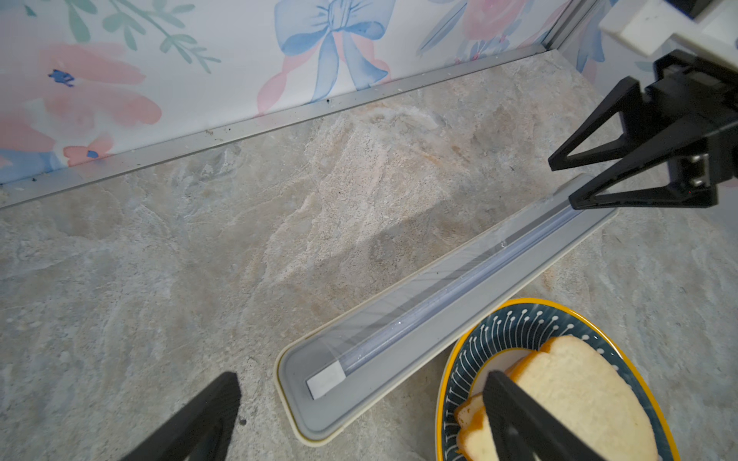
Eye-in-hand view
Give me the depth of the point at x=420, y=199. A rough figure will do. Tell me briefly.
About 11 in.
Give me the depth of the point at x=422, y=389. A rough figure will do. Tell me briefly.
About 9 in.
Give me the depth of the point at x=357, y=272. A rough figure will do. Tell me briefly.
About 10 in.
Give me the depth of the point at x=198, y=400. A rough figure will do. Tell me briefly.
About 3 in.
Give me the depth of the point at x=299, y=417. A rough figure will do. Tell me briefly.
About 6 in.
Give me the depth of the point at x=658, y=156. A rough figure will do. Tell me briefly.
About 7 in.
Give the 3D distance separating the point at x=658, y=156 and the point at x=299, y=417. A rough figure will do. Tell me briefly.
That's roughly 11 in.
